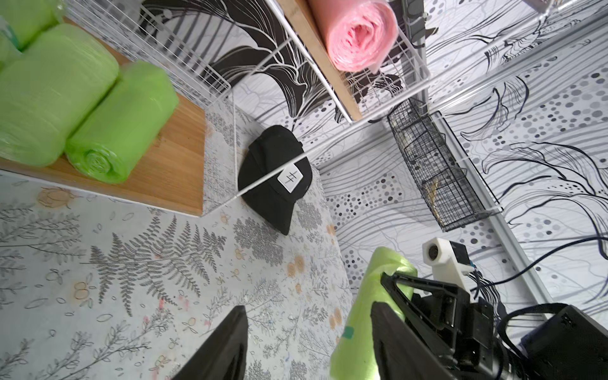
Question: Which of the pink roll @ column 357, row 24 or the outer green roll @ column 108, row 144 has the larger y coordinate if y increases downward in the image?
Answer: The outer green roll.

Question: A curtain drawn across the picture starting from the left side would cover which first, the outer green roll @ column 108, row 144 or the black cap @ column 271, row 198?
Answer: The outer green roll.

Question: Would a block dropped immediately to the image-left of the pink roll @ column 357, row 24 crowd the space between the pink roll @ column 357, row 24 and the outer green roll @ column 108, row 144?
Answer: Yes.

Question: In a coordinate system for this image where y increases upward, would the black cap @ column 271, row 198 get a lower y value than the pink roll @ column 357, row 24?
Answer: Yes.

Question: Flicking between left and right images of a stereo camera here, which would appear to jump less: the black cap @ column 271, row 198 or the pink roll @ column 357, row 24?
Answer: The black cap.

